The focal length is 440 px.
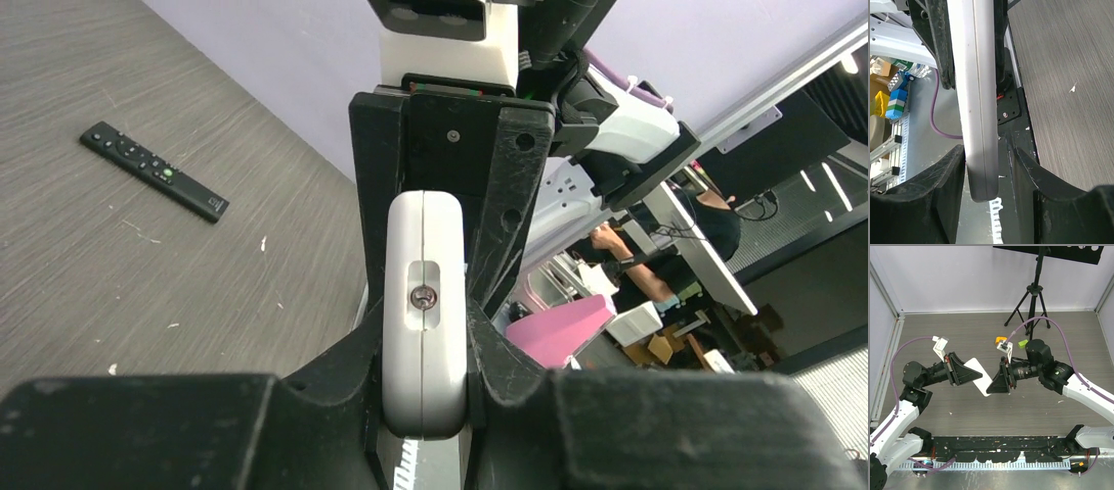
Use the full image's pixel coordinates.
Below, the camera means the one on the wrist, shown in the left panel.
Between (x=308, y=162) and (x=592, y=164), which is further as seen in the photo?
(x=308, y=162)

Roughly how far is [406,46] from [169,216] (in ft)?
1.323

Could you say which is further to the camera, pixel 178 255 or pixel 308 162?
pixel 308 162

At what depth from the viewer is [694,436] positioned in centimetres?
3.1

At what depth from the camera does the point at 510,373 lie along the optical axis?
0.079 m

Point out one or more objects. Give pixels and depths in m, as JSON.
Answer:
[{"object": "slim black button remote", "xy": [153, 171], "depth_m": 0.475}]

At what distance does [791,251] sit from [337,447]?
211.84 inches

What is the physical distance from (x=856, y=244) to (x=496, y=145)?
17.677 feet

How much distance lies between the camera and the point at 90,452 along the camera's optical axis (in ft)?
0.100

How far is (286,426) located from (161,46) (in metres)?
0.775

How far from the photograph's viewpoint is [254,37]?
2.323 ft

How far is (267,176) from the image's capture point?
642 mm

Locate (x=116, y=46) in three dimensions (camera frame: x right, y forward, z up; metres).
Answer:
(-0.411, 0.567, 0.258)

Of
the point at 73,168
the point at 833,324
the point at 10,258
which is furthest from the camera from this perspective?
the point at 833,324

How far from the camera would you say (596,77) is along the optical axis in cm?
33.6

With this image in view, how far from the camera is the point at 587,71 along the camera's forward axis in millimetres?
322

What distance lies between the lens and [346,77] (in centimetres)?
73.9

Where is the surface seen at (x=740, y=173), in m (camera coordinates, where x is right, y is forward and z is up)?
(0.607, 0.866, 0.143)
